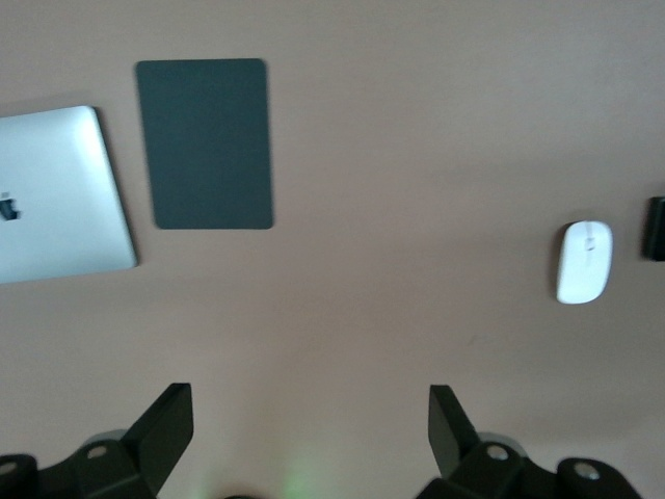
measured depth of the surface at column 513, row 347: 22.6 inches
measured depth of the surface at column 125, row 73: 19.2 inches
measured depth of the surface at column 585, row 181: 20.1 inches
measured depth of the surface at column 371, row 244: 21.2 inches
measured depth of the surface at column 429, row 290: 21.9 inches
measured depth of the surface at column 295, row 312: 22.4 inches
